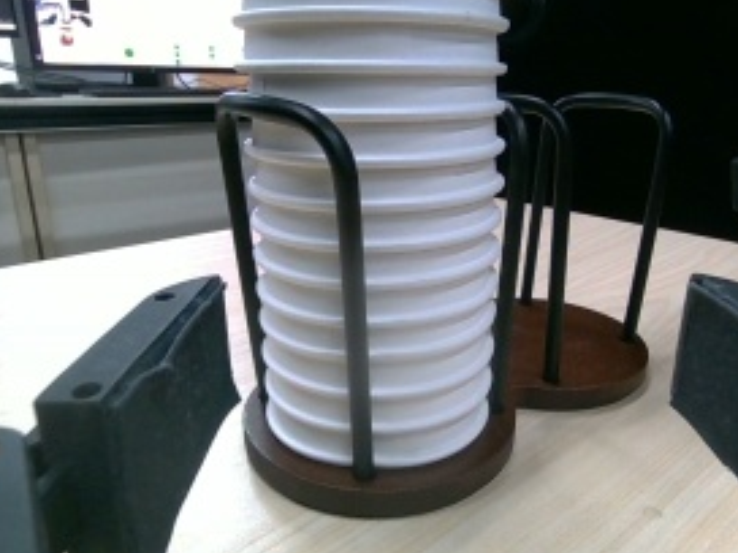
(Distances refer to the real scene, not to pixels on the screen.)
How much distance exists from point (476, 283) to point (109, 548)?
0.468 ft

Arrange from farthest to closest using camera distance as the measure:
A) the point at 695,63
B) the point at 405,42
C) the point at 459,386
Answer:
the point at 695,63
the point at 459,386
the point at 405,42

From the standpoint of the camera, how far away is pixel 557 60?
1.309 metres

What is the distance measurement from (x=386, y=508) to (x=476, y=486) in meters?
0.033

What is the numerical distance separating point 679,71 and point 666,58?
0.151ft

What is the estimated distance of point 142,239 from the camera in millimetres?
1529

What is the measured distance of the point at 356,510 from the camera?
0.191 metres

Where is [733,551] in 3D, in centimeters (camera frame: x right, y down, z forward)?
(11.2, 8.4, 17.5)

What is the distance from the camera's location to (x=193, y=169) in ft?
5.142

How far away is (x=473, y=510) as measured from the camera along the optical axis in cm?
19.5

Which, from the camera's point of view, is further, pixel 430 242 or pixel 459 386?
pixel 459 386

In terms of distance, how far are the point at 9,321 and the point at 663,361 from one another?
0.367 metres

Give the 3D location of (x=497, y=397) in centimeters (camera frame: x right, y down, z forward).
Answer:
(5.0, 4.7, 22.8)

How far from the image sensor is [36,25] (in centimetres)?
151.8

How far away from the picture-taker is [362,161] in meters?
0.163

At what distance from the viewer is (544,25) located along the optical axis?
1356 millimetres

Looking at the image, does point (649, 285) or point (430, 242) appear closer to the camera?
point (430, 242)

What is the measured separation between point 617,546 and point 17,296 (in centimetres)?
38.1

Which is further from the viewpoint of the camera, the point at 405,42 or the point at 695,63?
the point at 695,63

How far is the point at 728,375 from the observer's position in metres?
0.082

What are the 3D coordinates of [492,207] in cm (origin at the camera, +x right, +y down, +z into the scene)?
(4.1, -2.3, 19.2)

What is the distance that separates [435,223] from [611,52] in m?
1.164

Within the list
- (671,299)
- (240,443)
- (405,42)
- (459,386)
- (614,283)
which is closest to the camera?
(405,42)
